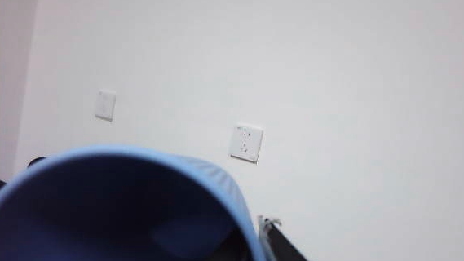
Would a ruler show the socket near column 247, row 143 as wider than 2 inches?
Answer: yes
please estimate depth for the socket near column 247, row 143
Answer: 37.4 inches
